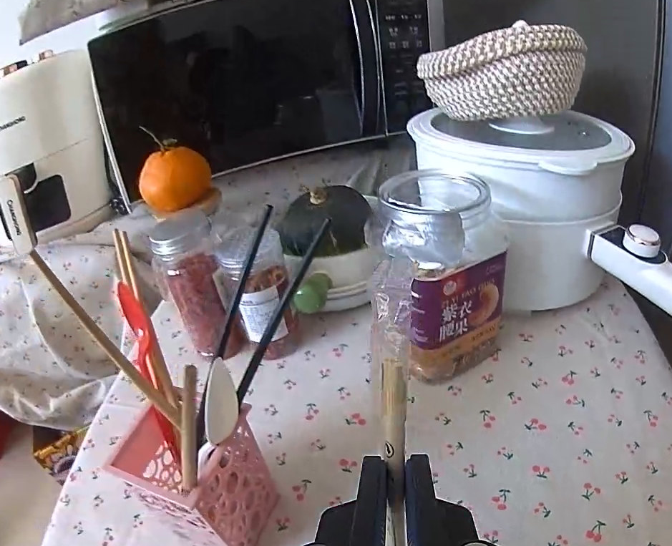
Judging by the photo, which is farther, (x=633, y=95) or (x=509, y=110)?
(x=633, y=95)

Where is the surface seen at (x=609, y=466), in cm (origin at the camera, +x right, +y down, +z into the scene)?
(20.9, 14.2, 26.7)

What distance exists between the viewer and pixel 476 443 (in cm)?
31.3

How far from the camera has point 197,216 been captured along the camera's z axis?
0.39 metres

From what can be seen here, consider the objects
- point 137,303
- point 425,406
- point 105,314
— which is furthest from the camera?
point 105,314

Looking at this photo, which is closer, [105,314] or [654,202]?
[654,202]

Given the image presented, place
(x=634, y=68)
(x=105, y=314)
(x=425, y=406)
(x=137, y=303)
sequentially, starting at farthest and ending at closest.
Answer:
1. (x=105, y=314)
2. (x=634, y=68)
3. (x=425, y=406)
4. (x=137, y=303)

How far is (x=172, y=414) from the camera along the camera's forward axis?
262 mm

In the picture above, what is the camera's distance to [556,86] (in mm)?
349

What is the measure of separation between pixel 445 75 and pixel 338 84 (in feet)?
0.69

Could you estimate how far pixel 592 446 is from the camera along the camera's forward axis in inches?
11.23

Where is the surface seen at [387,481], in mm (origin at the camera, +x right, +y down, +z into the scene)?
(13, 55, 107)

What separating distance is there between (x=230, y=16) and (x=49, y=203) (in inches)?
14.44

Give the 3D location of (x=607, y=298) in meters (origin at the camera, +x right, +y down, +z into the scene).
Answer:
(0.304, 0.018, 0.432)

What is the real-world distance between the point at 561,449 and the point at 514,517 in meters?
0.07

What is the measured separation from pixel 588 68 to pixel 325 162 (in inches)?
16.03

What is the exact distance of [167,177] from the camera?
0.45m

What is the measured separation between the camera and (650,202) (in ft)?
1.50

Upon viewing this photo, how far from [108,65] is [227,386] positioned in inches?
18.34

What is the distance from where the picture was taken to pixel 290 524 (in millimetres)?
281

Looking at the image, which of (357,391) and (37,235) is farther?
(37,235)

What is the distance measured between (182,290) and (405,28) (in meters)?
0.44

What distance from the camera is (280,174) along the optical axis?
642 mm
